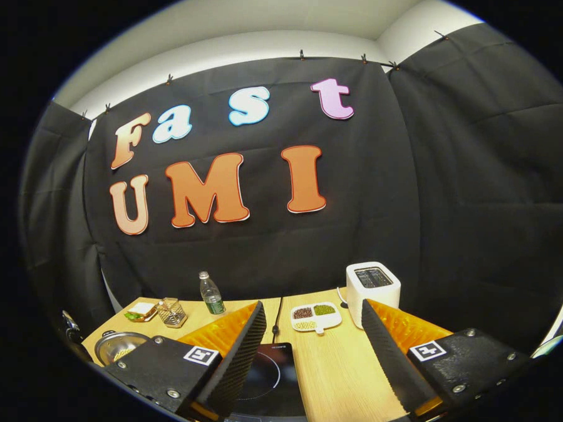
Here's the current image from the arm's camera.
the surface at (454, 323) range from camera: 20 in
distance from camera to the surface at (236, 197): 32 in
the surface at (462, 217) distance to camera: 22 in
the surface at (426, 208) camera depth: 30 in
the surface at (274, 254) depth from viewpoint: 32 in
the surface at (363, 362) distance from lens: 12 in
